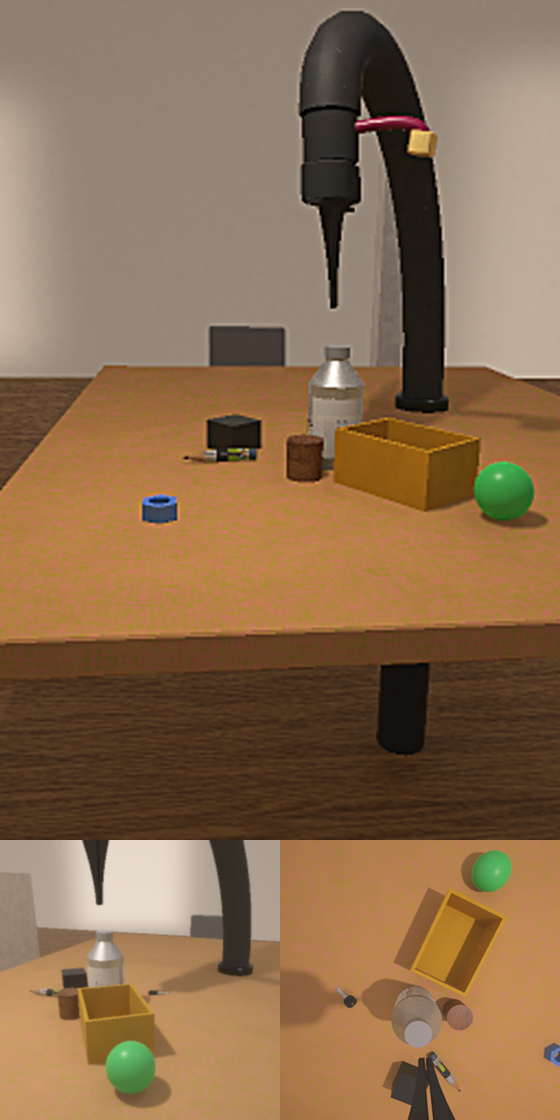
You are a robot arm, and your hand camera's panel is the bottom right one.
From the lens, the bin at (x=458, y=942) is about 351 mm away.
The distance from the camera to the key at (x=347, y=998) comes out to 351 mm.
Looking through the camera, the bottle at (x=416, y=1017) is about 235 mm away.
Seen from the camera, the marker at (x=443, y=1070) lies at a depth of 364 mm.
Measured point to point, the bin at (x=458, y=942) and the block at (x=405, y=1083) are 254 mm apart.
Measured from the camera, the block at (x=405, y=1083) is 338 mm away.
The ball at (x=491, y=871) has a depth from the camera of 291 mm.
Taking depth into account, the bottle at (x=416, y=1017) and the ball at (x=491, y=871) are 229 mm apart.
